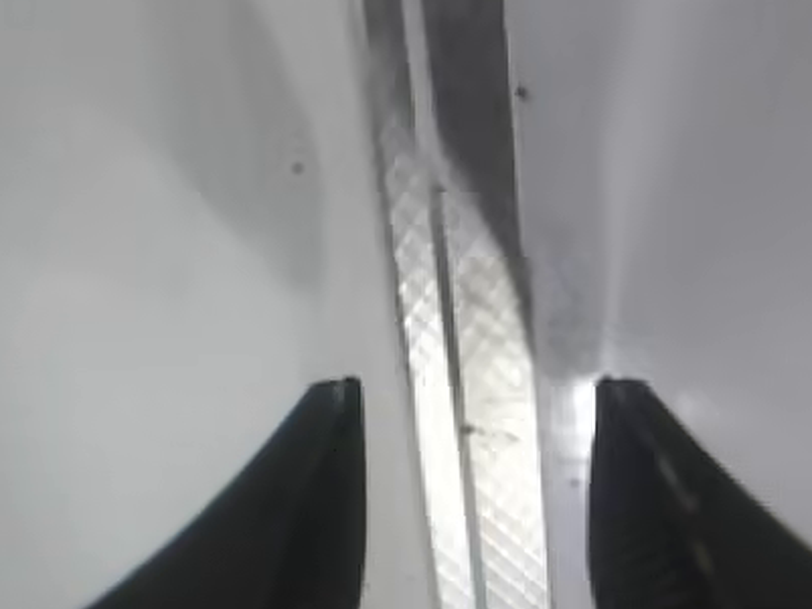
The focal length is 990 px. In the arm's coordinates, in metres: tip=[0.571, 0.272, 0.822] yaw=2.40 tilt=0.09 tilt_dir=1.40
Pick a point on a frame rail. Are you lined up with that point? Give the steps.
Frame rail: pixel (460, 247)
Where the gripper would land: (471, 363)
Gap right in the picture ≈ -0.001 m
Gap up in the picture ≈ 0.019 m
Picture right, in the arm's axes = (cos(yaw), sin(yaw)) = (cos(2.40), sin(2.40)) = (-0.737, 0.675)
Picture up, in the arm's axes = (-sin(yaw), cos(yaw)) = (-0.675, -0.737)
Move = gap right × picture right + gap up × picture up = -0.001 × (-0.737, 0.675) + 0.019 × (-0.675, -0.737) = (-0.012, -0.015) m
Target = tip + move = (0.571, 0.272) + (-0.012, -0.015) = (0.559, 0.257) m
Distance to move = √((-0.012)² + (-0.015)²) = 0.019 m
Lined up (within 0.02 m)? 0.019 < 0.02, so yes
